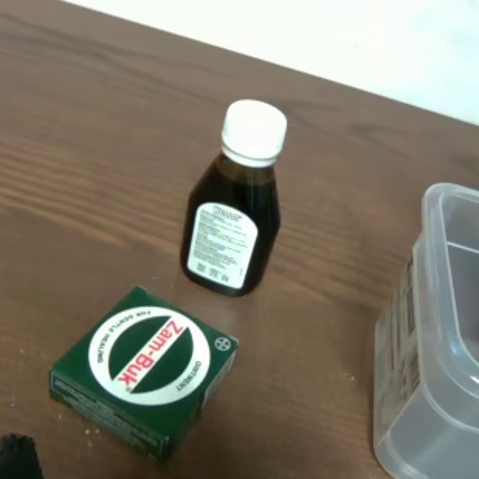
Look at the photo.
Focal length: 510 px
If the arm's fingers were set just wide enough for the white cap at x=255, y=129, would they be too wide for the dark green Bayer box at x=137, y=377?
no
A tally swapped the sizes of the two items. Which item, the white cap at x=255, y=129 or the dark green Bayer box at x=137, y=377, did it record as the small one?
the dark green Bayer box
